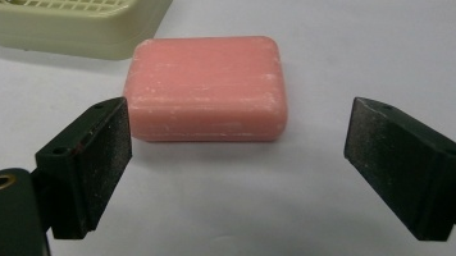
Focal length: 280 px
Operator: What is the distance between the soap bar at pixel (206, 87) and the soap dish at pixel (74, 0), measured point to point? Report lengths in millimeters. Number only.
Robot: 143
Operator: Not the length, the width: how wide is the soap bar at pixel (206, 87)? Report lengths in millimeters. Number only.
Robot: 75
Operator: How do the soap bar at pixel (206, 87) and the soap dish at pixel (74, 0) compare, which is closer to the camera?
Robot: soap bar
